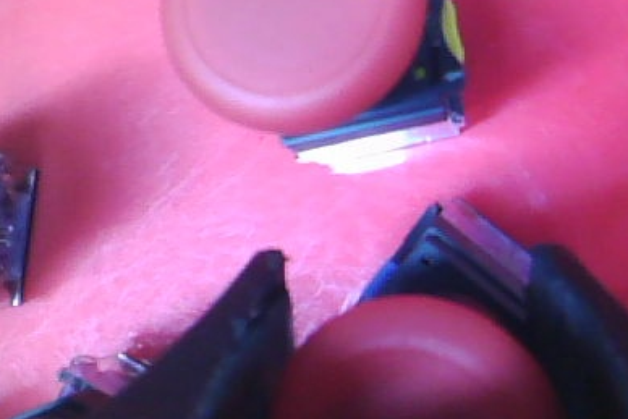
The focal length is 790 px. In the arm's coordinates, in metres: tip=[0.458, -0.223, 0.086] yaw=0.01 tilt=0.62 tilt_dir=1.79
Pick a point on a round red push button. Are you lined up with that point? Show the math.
Round red push button: at (421, 405)
Going straight down, the gripper lands at: (427, 311)
Gap right in the picture ≈ 0.003 m
Gap up in the picture ≈ -0.009 m
Picture right, in the arm's axes = (cos(yaw), sin(yaw)) = (cos(0.01), sin(0.01)) = (1.000, 0.010)
Picture up, in the arm's axes = (-sin(yaw), cos(yaw)) = (-0.010, 1.000)
Move = gap right · picture right + gap up · picture up = 0.003 · (1.000, 0.010) + (-0.009) · (-0.010, 1.000) = (0.003, -0.009) m
New position = tip + move = (0.458, -0.223) + (0.003, -0.009) = (0.461, -0.232) m
Length of the move = √(0.003² + (-0.009)²) = 0.009 m
Lined up (within 0.02 m)? 0.009 < 0.02, so yes
